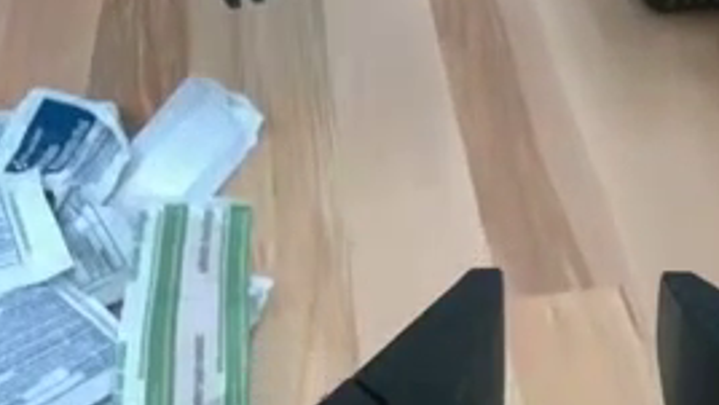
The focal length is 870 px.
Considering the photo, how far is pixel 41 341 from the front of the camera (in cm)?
24.4

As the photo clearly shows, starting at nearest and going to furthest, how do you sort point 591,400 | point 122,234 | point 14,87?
point 591,400 < point 122,234 < point 14,87

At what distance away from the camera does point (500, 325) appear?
0.091 meters

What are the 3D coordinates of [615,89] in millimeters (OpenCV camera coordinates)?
(99, -43, 324)

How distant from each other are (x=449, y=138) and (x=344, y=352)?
93mm

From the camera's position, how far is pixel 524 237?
0.280m

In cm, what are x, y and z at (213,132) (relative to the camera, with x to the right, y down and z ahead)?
(-4.8, -2.4, 31.0)

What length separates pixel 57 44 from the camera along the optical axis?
349 mm

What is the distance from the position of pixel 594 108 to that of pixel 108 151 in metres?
0.170

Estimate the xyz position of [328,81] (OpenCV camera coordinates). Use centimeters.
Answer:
(-1.0, -4.6, 33.2)

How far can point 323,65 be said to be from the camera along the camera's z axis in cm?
33.8

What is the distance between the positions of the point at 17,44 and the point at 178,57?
60 mm

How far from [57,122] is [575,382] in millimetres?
189

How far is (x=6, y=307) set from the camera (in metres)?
0.251

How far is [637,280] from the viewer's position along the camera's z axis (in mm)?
266

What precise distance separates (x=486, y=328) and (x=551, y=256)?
0.633 feet

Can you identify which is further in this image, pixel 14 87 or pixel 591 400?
pixel 14 87

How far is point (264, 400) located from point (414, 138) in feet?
0.360

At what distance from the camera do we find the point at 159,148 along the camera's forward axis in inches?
11.97

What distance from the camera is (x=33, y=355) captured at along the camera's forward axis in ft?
0.789

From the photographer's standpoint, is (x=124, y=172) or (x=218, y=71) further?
(x=218, y=71)

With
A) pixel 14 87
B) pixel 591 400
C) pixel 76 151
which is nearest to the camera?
pixel 591 400
